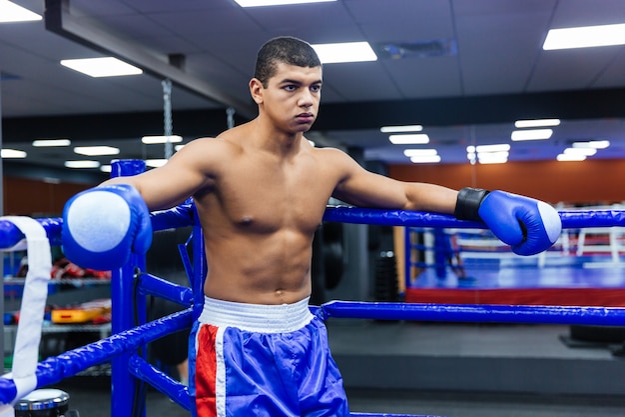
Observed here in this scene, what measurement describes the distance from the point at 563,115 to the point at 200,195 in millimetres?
5871

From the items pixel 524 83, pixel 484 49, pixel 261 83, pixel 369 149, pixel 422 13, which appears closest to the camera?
pixel 261 83

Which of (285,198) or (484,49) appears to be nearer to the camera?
(285,198)

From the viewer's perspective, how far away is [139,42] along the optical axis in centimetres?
470

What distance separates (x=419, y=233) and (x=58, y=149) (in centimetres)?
465

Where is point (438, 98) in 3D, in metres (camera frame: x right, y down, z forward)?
(1.24, -1.08, 6.76)

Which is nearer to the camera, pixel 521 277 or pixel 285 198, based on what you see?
pixel 285 198

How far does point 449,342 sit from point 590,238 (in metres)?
2.48

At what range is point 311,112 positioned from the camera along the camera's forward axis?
50.6 inches

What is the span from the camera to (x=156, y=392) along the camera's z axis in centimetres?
510

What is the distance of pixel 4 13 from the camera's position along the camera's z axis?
3904 mm

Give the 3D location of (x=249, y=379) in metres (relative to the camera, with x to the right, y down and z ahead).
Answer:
(-0.11, 0.31, 1.23)

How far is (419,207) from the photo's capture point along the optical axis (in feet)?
4.78

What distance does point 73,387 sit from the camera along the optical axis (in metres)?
5.30

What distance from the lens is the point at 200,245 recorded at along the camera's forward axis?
1413 millimetres

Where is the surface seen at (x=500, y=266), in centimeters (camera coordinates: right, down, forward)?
(189, 58, 689)

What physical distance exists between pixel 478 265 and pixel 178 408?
11.3 feet

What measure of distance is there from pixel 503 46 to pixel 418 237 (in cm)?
330

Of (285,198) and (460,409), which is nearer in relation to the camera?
(285,198)

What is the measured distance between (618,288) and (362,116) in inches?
115

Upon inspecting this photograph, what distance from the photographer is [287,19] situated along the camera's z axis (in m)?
4.16

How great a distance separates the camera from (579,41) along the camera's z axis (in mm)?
4680

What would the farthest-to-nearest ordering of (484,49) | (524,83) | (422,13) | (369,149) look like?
1. (369,149)
2. (524,83)
3. (484,49)
4. (422,13)
